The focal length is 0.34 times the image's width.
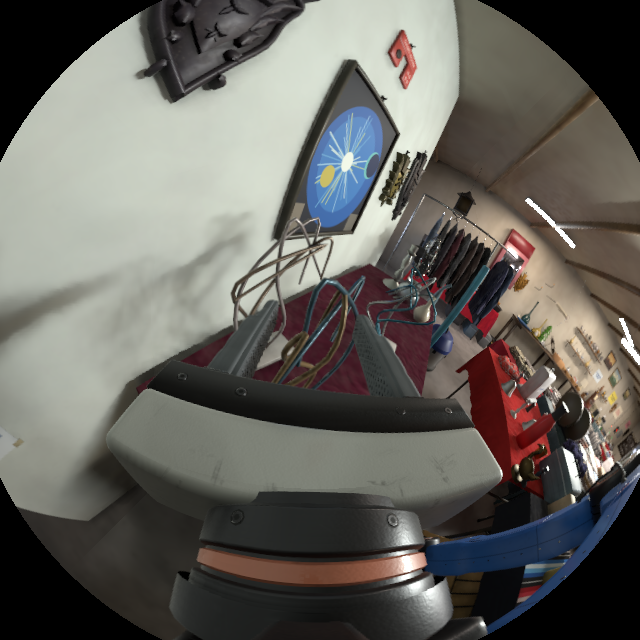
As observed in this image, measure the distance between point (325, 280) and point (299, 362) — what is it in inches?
5.10

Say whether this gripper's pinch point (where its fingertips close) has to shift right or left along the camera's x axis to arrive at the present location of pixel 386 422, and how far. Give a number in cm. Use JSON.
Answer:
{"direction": "right", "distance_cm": 2.6}

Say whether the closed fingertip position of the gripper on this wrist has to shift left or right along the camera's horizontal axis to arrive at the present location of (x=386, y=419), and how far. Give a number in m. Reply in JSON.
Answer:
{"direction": "right", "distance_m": 0.027}

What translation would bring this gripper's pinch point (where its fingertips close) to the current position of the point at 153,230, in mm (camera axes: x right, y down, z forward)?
(-282, -152, 60)

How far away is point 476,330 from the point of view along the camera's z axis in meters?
3.245

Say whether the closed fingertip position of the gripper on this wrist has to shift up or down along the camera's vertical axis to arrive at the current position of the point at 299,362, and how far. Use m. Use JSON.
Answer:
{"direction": "down", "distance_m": 0.062}

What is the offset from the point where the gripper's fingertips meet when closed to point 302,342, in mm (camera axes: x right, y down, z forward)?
(-16, 26, 25)

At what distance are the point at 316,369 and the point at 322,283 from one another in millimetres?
137

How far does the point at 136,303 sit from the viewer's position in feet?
1.023

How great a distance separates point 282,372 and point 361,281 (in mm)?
221

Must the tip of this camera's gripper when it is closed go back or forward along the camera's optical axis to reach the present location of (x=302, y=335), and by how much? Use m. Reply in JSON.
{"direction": "forward", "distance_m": 0.029}

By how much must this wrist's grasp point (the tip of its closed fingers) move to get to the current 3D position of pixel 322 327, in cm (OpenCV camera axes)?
(0.7, 1.2, 9.1)

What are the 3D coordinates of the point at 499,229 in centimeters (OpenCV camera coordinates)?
(368.8, -185.9, 304.9)

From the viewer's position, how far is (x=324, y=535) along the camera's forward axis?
2.5 centimetres

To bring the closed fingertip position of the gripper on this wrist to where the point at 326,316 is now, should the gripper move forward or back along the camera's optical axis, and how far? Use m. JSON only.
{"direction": "forward", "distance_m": 0.124}

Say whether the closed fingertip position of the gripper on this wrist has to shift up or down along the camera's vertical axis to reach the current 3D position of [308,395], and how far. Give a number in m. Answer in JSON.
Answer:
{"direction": "down", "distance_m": 0.028}

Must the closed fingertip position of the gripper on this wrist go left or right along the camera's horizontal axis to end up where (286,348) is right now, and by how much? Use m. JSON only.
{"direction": "left", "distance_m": 0.037}

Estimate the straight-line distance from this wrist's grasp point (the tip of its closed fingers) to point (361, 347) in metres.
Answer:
0.057

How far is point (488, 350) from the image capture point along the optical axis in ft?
4.871

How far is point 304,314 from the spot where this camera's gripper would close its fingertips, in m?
0.610
